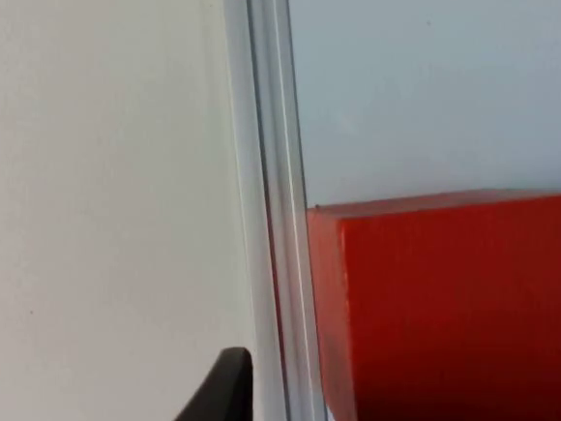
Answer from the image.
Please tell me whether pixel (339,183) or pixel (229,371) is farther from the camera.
pixel (339,183)
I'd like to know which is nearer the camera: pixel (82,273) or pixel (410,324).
pixel (410,324)
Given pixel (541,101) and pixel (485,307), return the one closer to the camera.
pixel (485,307)
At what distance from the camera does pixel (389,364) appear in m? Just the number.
0.115
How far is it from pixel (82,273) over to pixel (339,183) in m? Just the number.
0.076
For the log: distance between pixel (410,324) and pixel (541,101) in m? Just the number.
0.097
